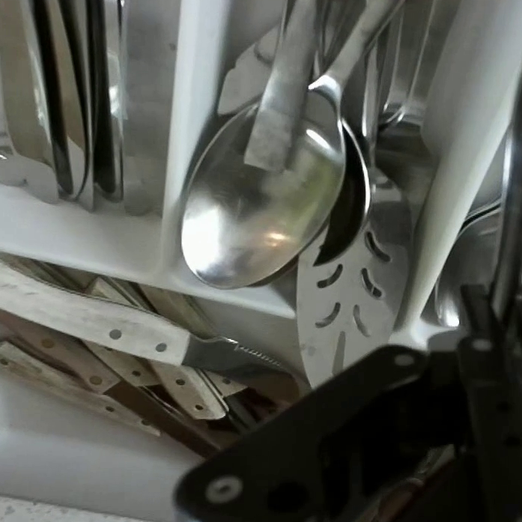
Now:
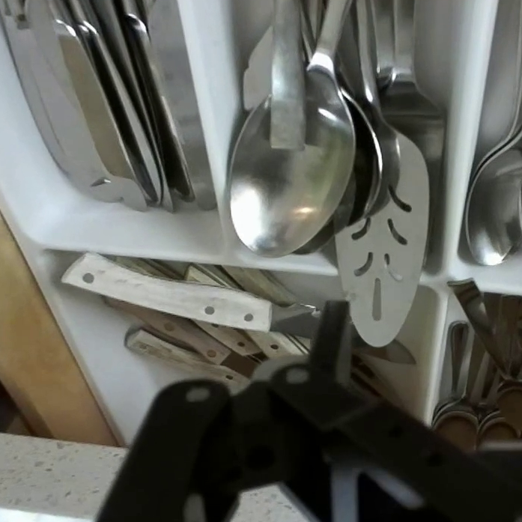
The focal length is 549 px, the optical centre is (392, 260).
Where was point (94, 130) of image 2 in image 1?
[11, 95]
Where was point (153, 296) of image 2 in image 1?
[46, 310]
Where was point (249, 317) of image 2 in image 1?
[161, 347]
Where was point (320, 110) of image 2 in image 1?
[311, 134]
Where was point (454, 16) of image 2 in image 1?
[479, 69]
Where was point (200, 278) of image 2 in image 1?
[109, 295]
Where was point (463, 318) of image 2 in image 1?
hidden
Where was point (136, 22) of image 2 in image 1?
out of view
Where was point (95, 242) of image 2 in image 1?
out of view
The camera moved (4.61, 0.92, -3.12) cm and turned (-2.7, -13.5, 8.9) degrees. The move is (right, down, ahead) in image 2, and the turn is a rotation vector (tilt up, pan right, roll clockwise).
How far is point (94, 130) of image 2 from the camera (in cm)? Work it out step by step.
Same point in image 1: (11, 95)
Lens distortion: small
Without the rotation = (11, 95) rotated by (2.7, 13.5, -8.9) degrees = (155, 134)
Shift in x = 155 - 94 = 61 px
Pixels from centre = 155 - 392 = -237 px
Depth = (focal length * move right - pixels from centre * move ahead) / shift = (549 * 4.61 - (-237) * (-3.12)) / 61 = (2530.89 - 739.44) / 61 = 1791.45 / 61 = 29.4 cm
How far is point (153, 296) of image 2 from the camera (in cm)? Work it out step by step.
Same point in image 1: (46, 310)
Lens distortion: small
Without the rotation = (46, 310) rotated by (2.7, 13.5, -8.9) degrees = (215, 318)
Shift in x = 215 - 153 = 62 px
Pixels from centre = 215 - 392 = -177 px
Depth = (focal length * move right - pixels from centre * move ahead) / shift = (549 * 4.61 - (-177) * (-3.12)) / 62 = (2530.89 - 552.24) / 62 = 1978.65 / 62 = 31.9 cm
